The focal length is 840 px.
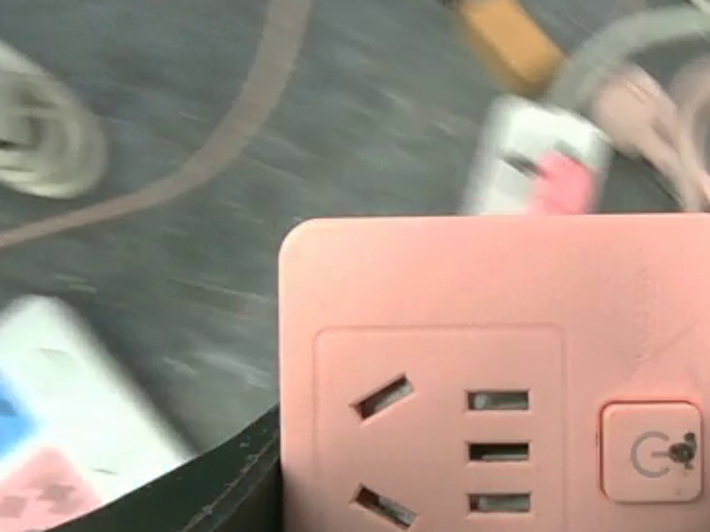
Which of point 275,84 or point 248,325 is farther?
point 275,84

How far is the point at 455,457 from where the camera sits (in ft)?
0.34

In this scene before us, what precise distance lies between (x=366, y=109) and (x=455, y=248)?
324 millimetres

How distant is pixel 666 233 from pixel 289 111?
0.34 metres

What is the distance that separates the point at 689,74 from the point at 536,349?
1.188ft

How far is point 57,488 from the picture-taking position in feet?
1.11

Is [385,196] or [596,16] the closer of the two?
[385,196]

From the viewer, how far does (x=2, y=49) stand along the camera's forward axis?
42.4cm

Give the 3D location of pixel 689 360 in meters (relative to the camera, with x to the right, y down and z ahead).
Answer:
(0.042, 0.012, 0.099)

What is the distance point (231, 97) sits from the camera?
16.88 inches

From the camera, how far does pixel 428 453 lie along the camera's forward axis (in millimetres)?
104

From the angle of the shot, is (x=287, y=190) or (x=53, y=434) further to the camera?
(x=287, y=190)

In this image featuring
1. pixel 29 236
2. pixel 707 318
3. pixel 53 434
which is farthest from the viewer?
pixel 29 236

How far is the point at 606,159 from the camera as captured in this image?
0.40 meters

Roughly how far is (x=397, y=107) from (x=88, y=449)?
0.21 metres

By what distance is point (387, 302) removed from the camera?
10.7 centimetres

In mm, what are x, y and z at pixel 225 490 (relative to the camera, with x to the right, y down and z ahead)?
(-14, 25, 97)

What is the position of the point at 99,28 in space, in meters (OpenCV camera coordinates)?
(-0.121, -0.116, 0.449)

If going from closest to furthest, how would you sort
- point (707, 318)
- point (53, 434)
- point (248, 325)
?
point (707, 318), point (53, 434), point (248, 325)

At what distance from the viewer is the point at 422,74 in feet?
1.40

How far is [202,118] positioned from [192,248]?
0.07 meters

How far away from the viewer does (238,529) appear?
94 mm
